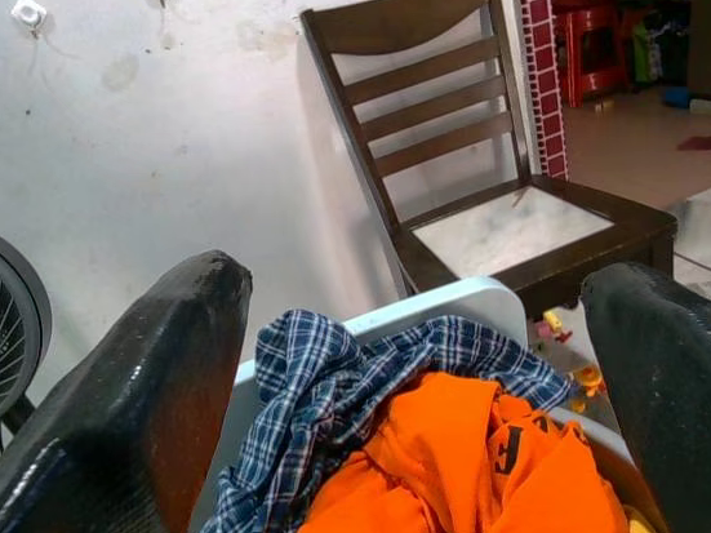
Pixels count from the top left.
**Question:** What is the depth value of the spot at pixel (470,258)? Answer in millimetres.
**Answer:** Roughly 875 mm.

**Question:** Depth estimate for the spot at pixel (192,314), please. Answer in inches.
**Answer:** Roughly 3.0 in.

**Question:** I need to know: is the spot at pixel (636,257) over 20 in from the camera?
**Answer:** Yes.

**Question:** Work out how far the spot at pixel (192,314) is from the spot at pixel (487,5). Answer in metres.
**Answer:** Roughly 1.122 m.

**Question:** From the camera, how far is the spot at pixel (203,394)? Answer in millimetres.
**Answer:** Roughly 79 mm.

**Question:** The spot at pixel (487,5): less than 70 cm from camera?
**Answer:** No.

